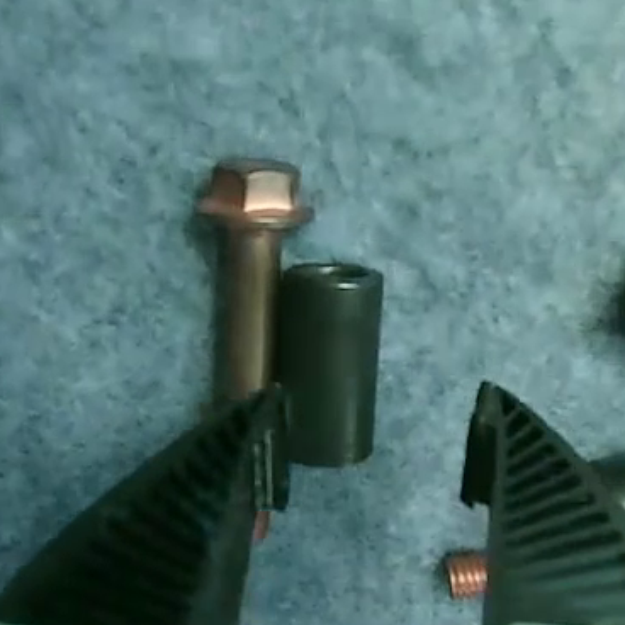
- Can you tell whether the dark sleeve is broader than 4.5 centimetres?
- no
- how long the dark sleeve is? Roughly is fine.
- 4 centimetres
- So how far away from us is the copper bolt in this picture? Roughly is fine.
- 14 centimetres
